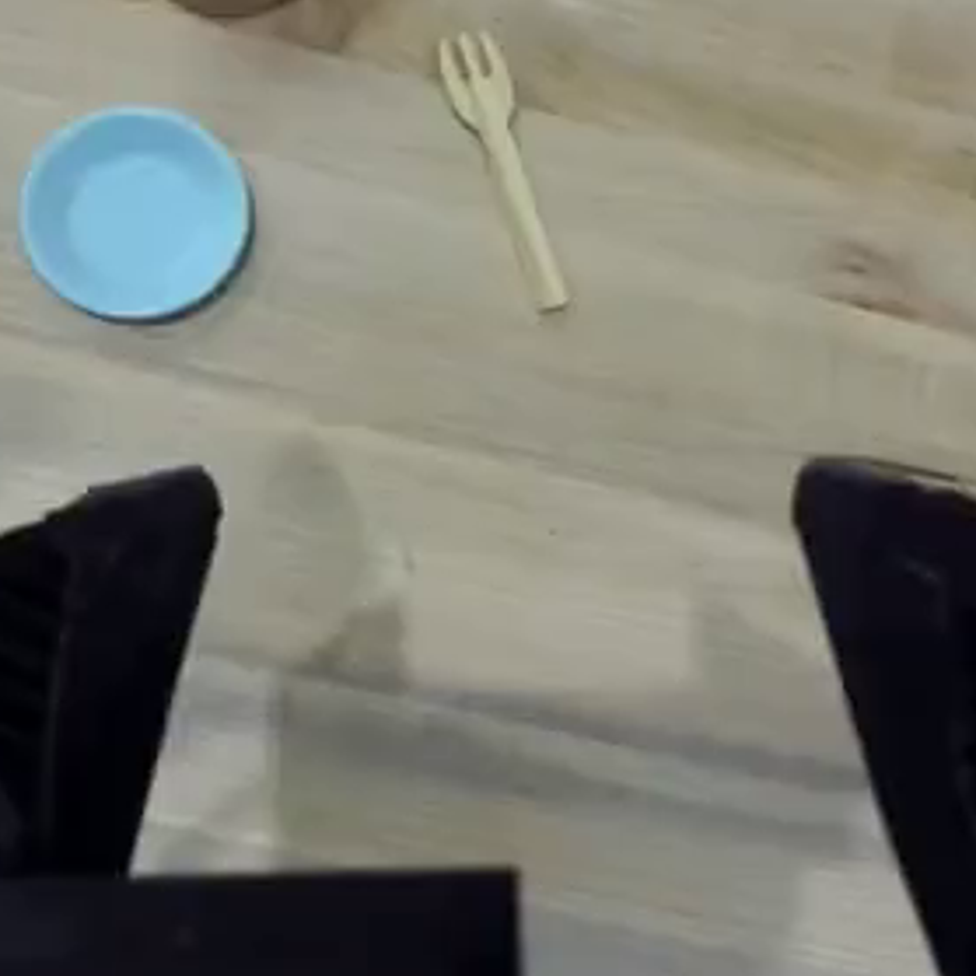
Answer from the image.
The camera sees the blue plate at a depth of 46 cm.
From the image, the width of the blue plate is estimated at 8 cm.
